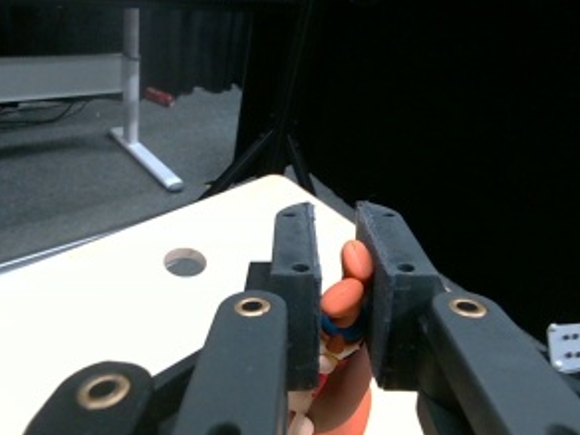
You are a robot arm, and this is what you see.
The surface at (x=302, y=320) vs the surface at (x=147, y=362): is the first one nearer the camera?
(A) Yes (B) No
A

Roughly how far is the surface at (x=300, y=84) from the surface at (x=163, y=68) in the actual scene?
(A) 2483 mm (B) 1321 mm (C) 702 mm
B

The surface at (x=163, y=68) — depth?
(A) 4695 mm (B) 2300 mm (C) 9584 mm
B

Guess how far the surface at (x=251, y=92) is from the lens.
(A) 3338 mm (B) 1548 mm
B

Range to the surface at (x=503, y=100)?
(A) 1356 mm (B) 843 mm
B

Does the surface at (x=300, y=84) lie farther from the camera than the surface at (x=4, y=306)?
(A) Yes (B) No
A

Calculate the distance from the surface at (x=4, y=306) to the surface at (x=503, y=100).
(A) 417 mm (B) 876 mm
B

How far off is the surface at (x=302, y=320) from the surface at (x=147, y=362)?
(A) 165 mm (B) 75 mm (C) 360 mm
C

